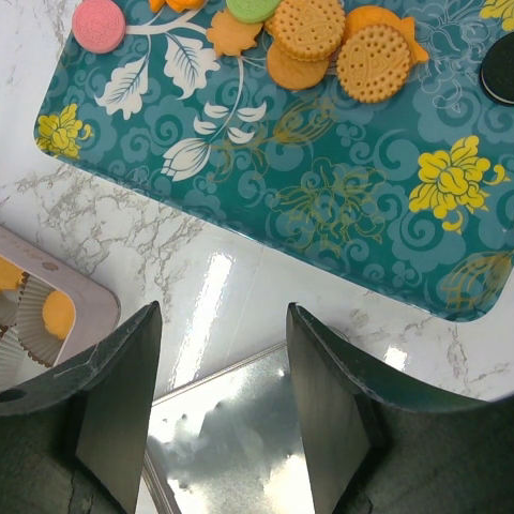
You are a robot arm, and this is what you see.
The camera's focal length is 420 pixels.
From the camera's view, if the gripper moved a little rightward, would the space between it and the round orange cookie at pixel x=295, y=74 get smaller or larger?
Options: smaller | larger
smaller
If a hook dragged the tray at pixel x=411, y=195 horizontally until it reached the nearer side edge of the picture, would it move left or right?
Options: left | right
right
